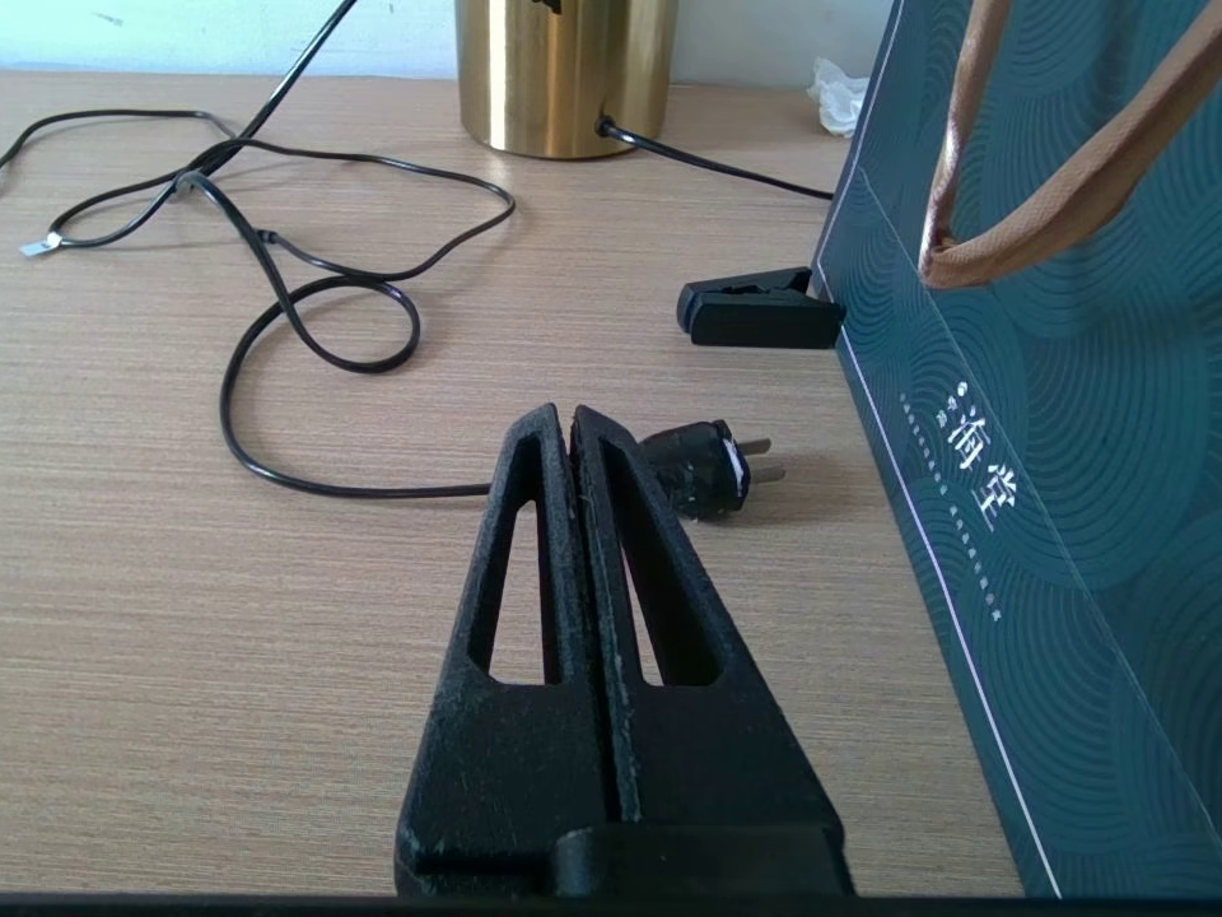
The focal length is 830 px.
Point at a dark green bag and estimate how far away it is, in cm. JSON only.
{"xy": [1068, 483], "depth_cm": 19.0}
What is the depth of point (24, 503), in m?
0.281
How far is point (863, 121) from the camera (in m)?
0.327
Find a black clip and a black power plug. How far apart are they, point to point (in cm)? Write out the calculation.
Black clip: pixel (754, 312), depth ≈ 33.6 cm
Black power plug: pixel (696, 469), depth ≈ 26.6 cm
Offset across the image ≈ 7.5 cm
Depth offset = 33.6 - 26.6 = 7.0 cm
Straight-line distance = sqrt(offset across the image^2 + depth offset^2) = sqrt(7.5^2 + 7.0^2) = 10.3 cm
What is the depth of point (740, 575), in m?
0.259
